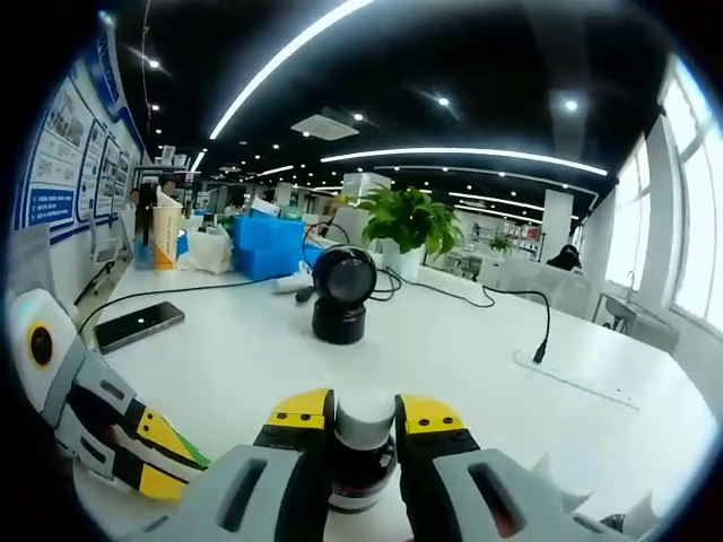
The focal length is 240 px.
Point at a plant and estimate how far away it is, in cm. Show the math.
Position in the image: (408, 219)
Opposite edges: (409, 250), (411, 188)
Span in the image = √((411 − 409)² + (250 − 188)²) = 62 px
Real span ≈ 20.1 cm
Depth = focal length × real span ÷ span in the image = 240 × 20.1 ÷ 62 = 77.8 cm
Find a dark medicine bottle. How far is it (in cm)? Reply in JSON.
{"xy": [363, 451], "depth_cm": 8.7}
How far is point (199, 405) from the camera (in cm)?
15.7
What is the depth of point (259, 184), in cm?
519.9
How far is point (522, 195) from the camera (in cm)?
431.0
